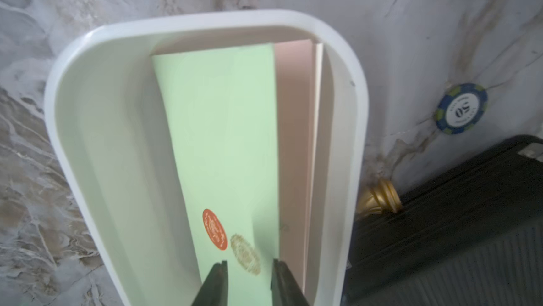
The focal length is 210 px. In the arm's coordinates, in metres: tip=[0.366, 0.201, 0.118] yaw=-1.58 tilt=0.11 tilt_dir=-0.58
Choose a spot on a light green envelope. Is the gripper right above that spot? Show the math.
Light green envelope: pixel (217, 86)
Where the gripper would land: (249, 241)
Offset right in the picture ~ -0.015 m
Offset up in the picture ~ 0.073 m
Picture right, in the arm's axes = (cos(yaw), sin(yaw)) = (cos(-1.58), sin(-1.58)) = (-0.009, -1.000)
Picture up, in the arm's axes = (-sin(yaw), cos(yaw)) = (1.000, -0.009)
Move = offset right * picture right + offset up * picture up = -0.015 * (-0.009, -1.000) + 0.073 * (1.000, -0.009) = (0.073, 0.014) m
New position = tip + move = (0.366, 0.201) + (0.073, 0.014) = (0.439, 0.215) m
Length of the move = sqrt(0.073**2 + 0.014**2) = 0.074 m
Lined up (within 0.02 m)? 0.074 >= 0.02, so no
